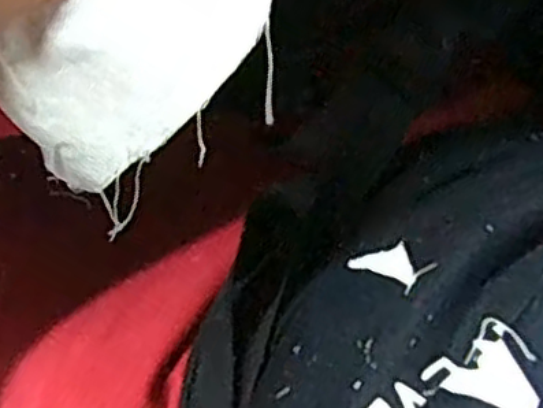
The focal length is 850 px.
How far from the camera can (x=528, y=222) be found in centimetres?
30.2

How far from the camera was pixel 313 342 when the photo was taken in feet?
1.07

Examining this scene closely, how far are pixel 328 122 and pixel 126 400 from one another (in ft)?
0.56

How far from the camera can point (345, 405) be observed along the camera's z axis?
0.29 metres

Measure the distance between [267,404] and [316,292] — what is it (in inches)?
1.87

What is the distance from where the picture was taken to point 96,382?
43.2 cm

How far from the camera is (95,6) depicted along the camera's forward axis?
0.940 feet

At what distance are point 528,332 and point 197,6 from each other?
5.53 inches

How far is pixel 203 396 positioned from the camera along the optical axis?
1.231 ft

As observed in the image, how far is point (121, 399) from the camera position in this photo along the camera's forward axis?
16.83 inches

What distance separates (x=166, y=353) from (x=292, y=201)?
105 mm

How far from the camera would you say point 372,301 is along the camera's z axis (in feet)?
1.05

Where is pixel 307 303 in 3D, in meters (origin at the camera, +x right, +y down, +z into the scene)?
(0.013, 0.039, 0.347)

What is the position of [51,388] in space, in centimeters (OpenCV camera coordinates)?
(-11.4, 9.5, 43.9)

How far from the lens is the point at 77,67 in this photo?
287 millimetres

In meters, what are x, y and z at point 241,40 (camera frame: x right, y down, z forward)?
(-0.010, -0.053, 0.274)
